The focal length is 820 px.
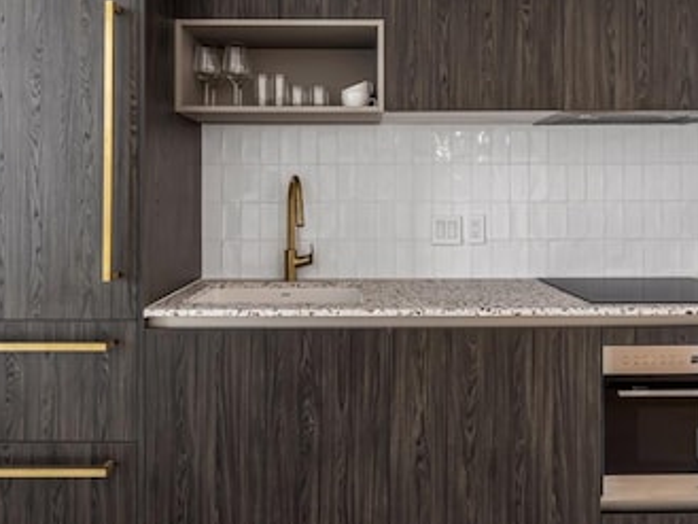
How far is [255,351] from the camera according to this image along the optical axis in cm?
228

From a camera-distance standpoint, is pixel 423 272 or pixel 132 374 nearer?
pixel 132 374

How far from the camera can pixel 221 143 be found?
116 inches

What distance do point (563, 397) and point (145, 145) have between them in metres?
1.35

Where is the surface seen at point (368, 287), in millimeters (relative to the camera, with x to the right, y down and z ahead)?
(65, 84, 2790)

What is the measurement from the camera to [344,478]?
2.33m

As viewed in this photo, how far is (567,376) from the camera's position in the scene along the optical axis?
7.53 ft

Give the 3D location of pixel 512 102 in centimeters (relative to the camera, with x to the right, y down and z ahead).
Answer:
(52, -50, 253)

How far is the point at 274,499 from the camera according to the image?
2326 mm

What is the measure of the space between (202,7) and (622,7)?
1.32 m

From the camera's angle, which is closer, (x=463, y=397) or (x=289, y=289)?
(x=463, y=397)

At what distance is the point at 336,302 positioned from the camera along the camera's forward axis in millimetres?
2389

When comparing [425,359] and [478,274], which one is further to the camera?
[478,274]

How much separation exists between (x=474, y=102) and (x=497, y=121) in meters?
0.34

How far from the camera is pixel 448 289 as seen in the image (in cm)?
270

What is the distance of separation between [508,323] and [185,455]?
3.16ft

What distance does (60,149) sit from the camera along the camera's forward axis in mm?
2214

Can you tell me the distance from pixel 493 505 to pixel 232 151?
1.49 meters

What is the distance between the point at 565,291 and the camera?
258 cm

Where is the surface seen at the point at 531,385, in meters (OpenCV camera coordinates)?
(0.51, 0.34, 2.30)

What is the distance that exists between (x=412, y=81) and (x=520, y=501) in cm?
128
